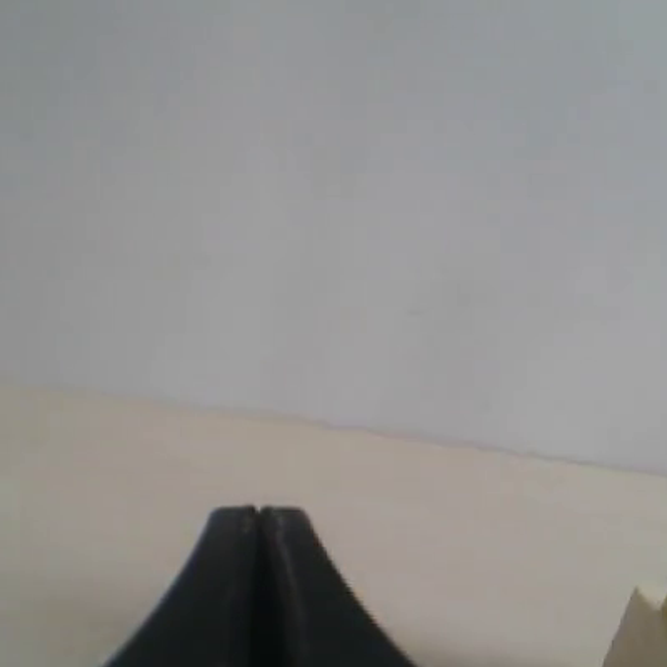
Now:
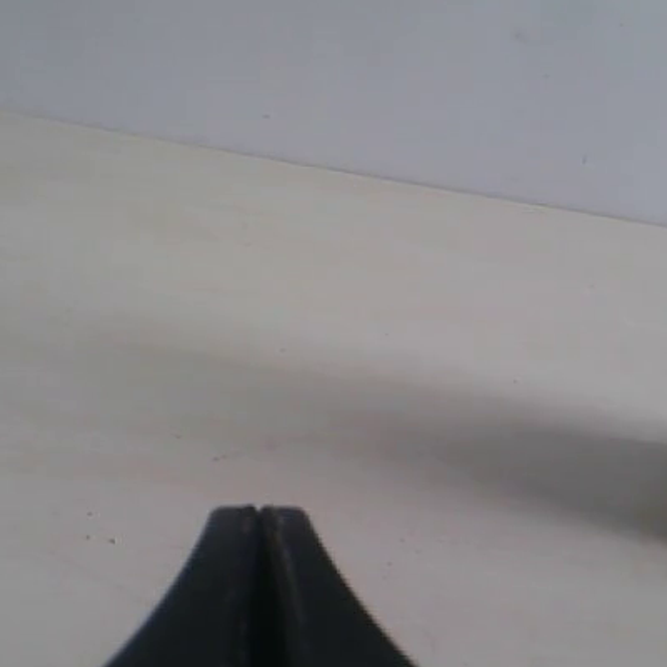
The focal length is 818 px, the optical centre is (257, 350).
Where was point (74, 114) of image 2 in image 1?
[32, 375]
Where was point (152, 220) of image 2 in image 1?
[100, 480]
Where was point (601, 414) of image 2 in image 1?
[507, 661]
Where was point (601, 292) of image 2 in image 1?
[507, 531]
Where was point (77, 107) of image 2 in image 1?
[35, 370]
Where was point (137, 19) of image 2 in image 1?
[89, 298]
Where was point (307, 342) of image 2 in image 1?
hidden
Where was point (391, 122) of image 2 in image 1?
[314, 376]
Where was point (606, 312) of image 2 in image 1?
[511, 552]
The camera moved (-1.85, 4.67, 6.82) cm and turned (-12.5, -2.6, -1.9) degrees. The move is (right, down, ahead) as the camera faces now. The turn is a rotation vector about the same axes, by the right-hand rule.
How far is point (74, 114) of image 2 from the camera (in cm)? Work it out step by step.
In image 1: (32, 375)
Lens distortion: small
With the camera's turn undone = (32, 375) rotated by (12.5, 2.6, 1.9) degrees = (70, 188)
Parallax in y = 188 - 114 = 74 px
Pixels from centre = 188 - 350 = -162 px
Depth = (focal length * move down - pixels from centre * move ahead) / parallax = (818 * 4.67 - (-162) * 6.82) / 74 = (3820.06 - (-1104.84)) / 74 = 4924.9 / 74 = 66.6 cm
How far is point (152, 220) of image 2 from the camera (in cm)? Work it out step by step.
In image 1: (100, 480)
Lens distortion: small
With the camera's turn undone = (100, 480) rotated by (12.5, 2.6, 1.9) degrees = (138, 296)
Parallax in y = 296 - 220 = 76 px
Pixels from centre = 296 - 350 = -54 px
Depth = (focal length * move down - pixels from centre * move ahead) / parallax = (818 * 4.67 - (-54) * 6.82) / 76 = (3820.06 - (-368.28)) / 76 = 4188.34 / 76 = 55.1 cm
